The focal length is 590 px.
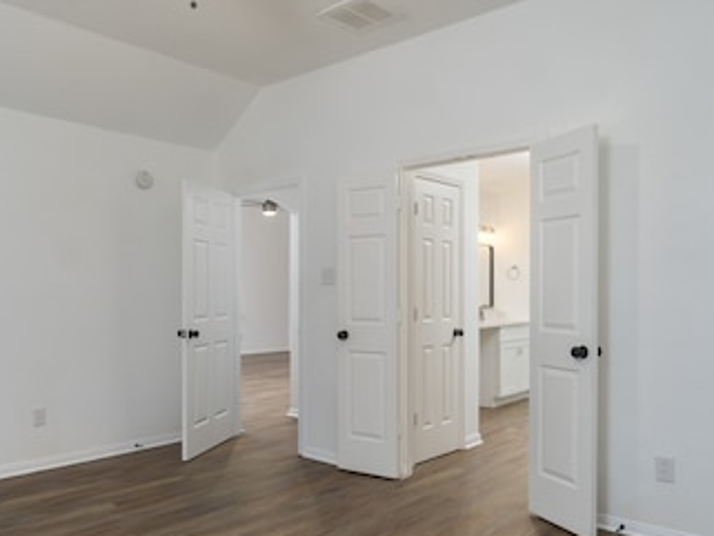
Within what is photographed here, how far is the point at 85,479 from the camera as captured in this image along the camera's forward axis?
404 cm

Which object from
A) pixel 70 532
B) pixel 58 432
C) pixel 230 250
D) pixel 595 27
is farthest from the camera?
pixel 230 250

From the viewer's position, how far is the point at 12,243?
4.29m

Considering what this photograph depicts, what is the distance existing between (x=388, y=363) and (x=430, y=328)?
0.62 m

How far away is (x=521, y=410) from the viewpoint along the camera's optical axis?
6806mm

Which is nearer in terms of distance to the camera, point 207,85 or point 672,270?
point 672,270

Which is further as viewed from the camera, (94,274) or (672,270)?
(94,274)

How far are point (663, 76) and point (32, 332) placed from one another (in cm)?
451

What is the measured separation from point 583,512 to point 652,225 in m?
1.60

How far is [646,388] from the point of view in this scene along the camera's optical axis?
3.29 m

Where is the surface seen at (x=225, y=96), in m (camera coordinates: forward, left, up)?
(5.21, 1.16, 1.45)

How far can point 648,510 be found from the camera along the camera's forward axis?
3208 millimetres

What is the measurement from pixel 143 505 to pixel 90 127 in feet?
10.1

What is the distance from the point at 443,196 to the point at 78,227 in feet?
9.84

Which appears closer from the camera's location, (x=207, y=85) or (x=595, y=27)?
(x=595, y=27)

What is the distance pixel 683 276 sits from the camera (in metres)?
3.25

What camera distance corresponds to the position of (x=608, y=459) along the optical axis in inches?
132

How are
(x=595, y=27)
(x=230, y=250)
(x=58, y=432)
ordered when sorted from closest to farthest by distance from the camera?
(x=595, y=27)
(x=58, y=432)
(x=230, y=250)

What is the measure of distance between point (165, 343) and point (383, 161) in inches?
100

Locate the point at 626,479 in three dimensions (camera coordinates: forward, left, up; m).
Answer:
(3.29, -1.49, -1.20)

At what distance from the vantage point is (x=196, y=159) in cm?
562

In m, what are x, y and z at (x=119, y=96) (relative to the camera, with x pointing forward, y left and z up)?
(4.69, 1.90, 1.33)

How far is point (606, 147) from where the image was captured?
3533 millimetres
